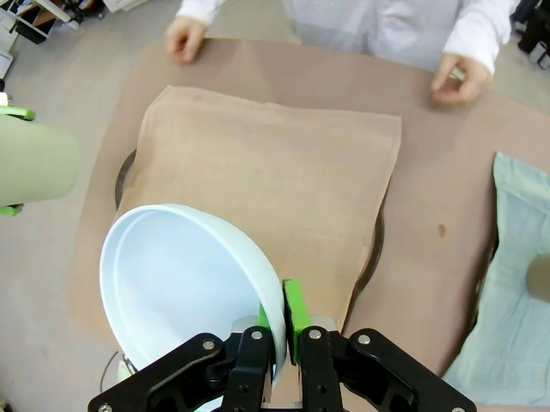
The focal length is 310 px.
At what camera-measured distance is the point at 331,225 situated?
413 mm

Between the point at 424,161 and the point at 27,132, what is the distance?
0.458m

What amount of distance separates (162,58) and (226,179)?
29.6 cm

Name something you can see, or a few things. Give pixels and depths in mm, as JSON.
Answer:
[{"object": "light blue bowl", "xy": [182, 284], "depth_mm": 168}]

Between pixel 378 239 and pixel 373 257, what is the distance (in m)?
0.024

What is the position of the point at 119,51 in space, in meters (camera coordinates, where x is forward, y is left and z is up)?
(1.693, 1.027, 1.058)

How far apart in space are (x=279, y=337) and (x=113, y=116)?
1.905 ft

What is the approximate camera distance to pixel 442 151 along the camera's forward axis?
398mm

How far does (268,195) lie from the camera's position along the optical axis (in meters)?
0.441

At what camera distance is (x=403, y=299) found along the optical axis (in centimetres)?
39.0

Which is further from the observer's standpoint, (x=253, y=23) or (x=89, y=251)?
(x=253, y=23)

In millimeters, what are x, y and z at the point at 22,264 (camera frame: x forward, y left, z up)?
(1747, 1870, -390)

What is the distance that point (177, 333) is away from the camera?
171mm

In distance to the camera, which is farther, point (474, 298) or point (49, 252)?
point (49, 252)

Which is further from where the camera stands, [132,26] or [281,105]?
[132,26]

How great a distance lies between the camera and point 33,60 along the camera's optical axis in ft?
6.635

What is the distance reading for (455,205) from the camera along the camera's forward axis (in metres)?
0.386

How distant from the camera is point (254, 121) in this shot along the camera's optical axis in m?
0.457
